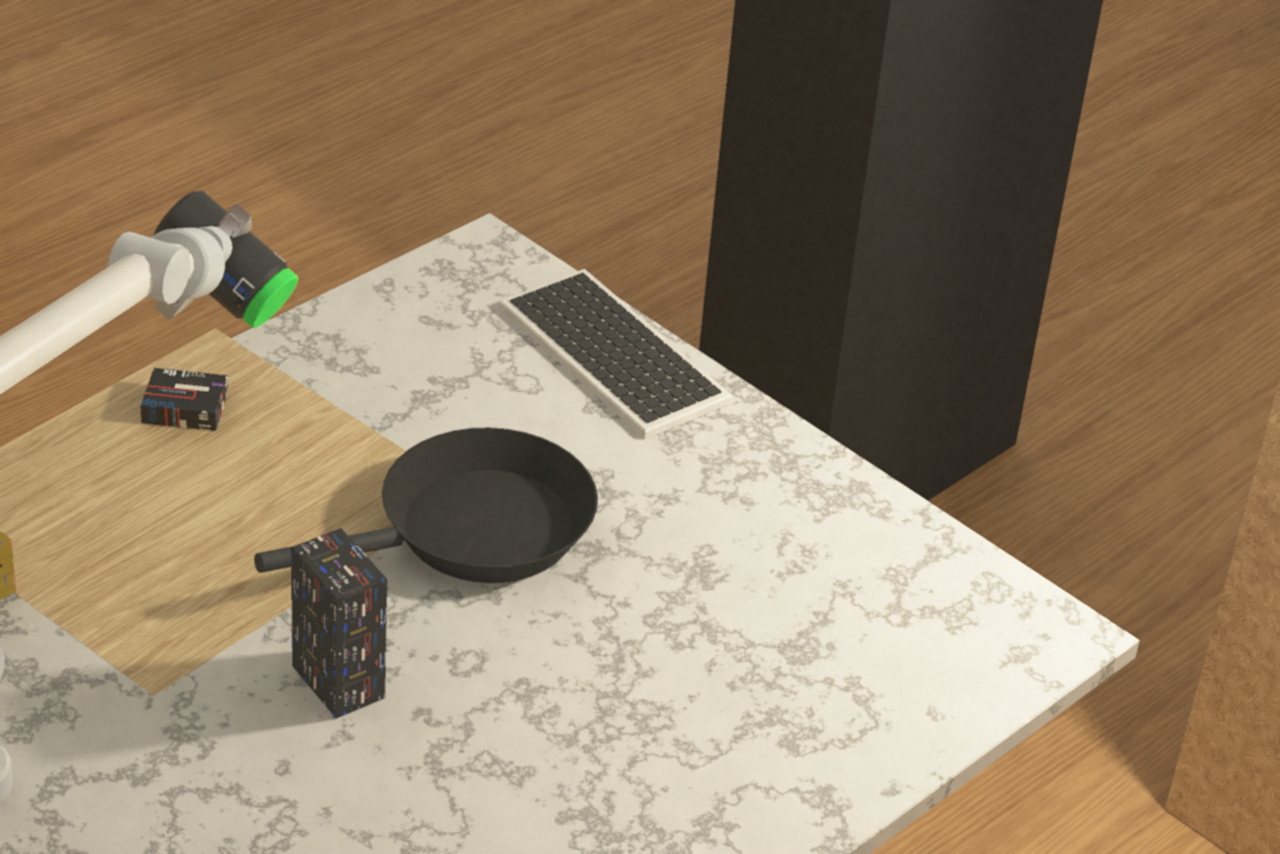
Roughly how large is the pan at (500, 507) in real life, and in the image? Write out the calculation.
True size ≈ 23.1 cm
Endpoints: (386, 476), (585, 531)
Apparent size = √((585 − 386)² + (531 − 476)²) = 206 px
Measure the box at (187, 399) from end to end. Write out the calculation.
True size ≈ 9.2 cm
Endpoints: (144, 395), (224, 403)
Apparent size = √((224 − 144)² + (403 − 395)²) = 80 px
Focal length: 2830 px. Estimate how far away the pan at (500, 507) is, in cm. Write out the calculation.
Depth = focal length × true size / apparent size = 2830 × 23.1 / 206 = 317.3 cm
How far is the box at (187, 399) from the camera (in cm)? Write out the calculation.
Depth = focal length × true size / apparent size = 2830 × 9.2 / 80 = 325.4 cm
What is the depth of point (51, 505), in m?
3.140
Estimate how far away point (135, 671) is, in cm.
294.5
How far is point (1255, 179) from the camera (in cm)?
533.2
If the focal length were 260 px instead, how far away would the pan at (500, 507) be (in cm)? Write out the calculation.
Depth = focal length × true size / apparent size = 260 × 23.1 / 206 = 29.2 cm
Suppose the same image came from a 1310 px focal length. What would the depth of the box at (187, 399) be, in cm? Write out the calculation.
Depth = focal length × true size / apparent size = 1310 × 9.2 / 80 = 150.6 cm
